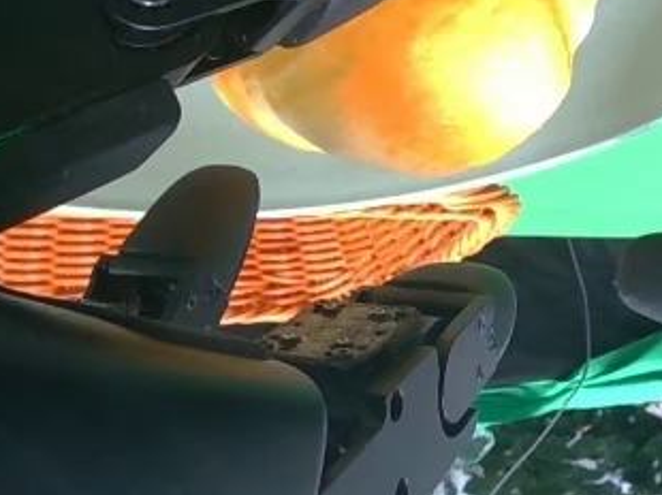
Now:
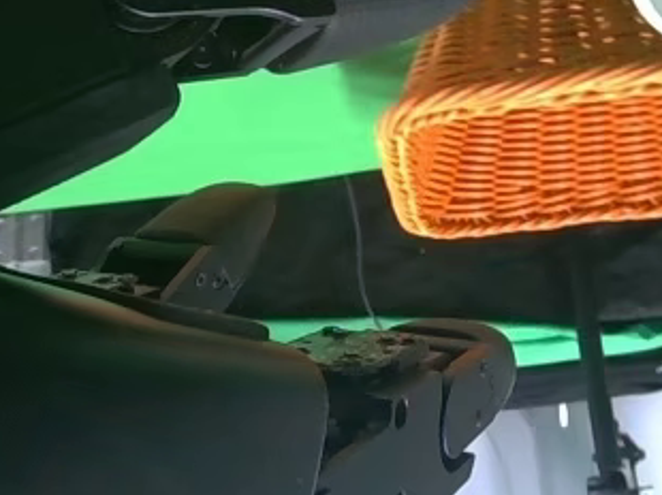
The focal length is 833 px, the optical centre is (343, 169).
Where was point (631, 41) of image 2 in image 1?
out of view
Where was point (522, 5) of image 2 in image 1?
out of view
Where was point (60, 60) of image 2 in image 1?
on the gripper
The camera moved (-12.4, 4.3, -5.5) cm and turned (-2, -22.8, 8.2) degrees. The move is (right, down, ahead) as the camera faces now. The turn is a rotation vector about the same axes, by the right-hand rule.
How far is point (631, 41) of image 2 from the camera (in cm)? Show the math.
In image 1: out of view, so can't triangulate
Depth by eye ≈ 30.6 cm
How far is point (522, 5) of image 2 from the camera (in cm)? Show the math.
In image 1: out of view, so can't triangulate
Depth by eye ≈ 33.5 cm
